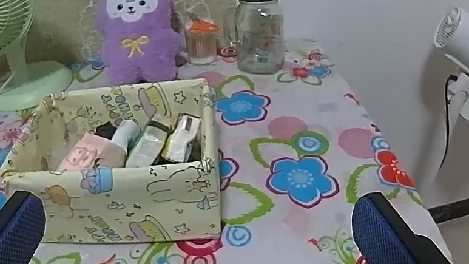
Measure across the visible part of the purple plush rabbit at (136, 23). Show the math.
Actual size ≈ 12.8 cm
Edges: (99, 29), (171, 19)
Size in the image = √((171 - 99)² + (29 - 19)²) = 73 px
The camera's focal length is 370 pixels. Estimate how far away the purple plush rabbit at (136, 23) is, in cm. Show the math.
Distance from the camera = focal length × actual size / size in the image = 370 × 12.8 / 73 = 64.9 cm
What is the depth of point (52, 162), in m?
0.40
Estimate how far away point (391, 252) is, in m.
0.08
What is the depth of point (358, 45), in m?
0.74
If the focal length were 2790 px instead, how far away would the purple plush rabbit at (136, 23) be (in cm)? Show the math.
Distance from the camera = focal length × actual size / size in the image = 2790 × 12.8 / 73 = 489.2 cm
